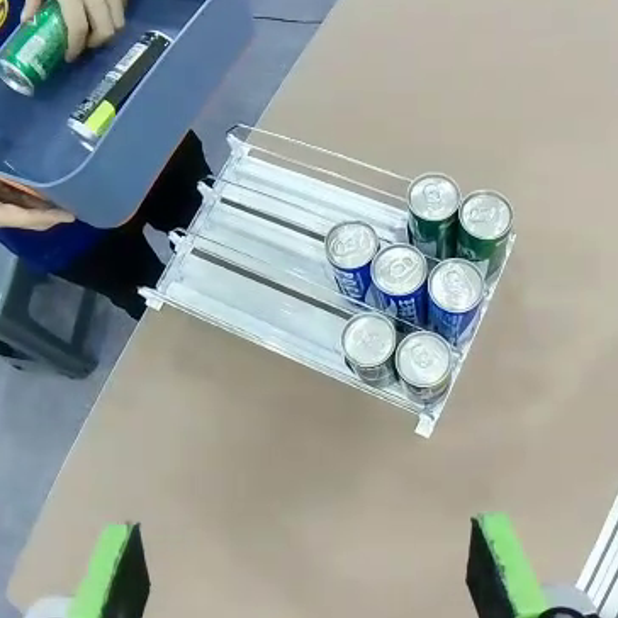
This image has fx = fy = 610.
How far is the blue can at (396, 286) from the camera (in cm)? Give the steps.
Real span ≈ 4.6 cm
Edges: (374, 286), (425, 286)
Span in pixels = 425 - 374 = 51 px
Distance = focal length * real span / span in pixels = 610 * 4.6 / 51 = 55.0 cm
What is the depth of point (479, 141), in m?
0.722
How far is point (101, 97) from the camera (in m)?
0.479
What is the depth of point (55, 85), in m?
0.545
